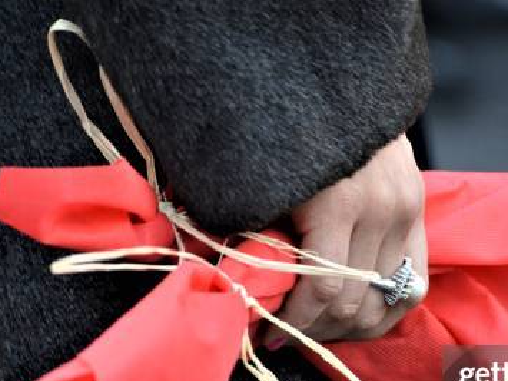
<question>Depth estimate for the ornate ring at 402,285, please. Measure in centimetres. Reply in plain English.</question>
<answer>The ornate ring at 402,285 sits about 101.4cm away.</answer>
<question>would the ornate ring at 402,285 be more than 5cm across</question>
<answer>No.</answer>
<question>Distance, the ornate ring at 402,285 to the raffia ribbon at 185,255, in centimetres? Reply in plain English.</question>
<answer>Just about 11.0cm.</answer>
